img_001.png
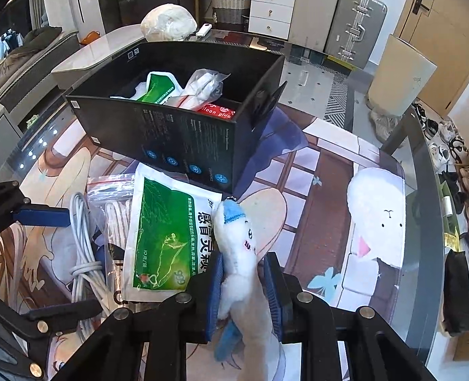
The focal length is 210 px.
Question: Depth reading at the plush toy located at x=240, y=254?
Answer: Maybe 110 mm.

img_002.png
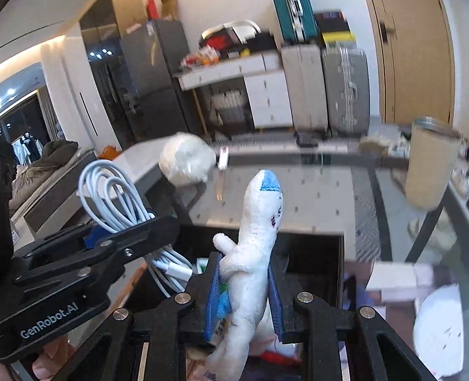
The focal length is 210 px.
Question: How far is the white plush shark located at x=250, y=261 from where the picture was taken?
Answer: Around 93 mm.

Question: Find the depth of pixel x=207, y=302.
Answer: Estimated at 72 mm.

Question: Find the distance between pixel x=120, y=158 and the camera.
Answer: Looks like 1205 mm.

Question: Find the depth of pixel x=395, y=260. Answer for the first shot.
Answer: Close to 135 mm.

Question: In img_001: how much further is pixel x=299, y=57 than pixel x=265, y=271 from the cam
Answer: Approximately 1201 mm.

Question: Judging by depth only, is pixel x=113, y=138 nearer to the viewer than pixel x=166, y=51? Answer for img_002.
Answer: no

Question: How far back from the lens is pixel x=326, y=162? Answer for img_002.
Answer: Roughly 402 mm.

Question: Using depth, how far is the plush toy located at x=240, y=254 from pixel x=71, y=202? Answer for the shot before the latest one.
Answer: ~142 mm

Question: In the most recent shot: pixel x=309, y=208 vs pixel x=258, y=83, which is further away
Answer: Probably pixel x=258, y=83.

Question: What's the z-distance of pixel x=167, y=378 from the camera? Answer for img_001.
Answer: I'd estimate 37 mm.

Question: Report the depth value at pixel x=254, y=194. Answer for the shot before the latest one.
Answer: That's 164 mm.

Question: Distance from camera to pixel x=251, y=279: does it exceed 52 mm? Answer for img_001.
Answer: yes

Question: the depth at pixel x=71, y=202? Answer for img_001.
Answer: Looks like 132 mm.

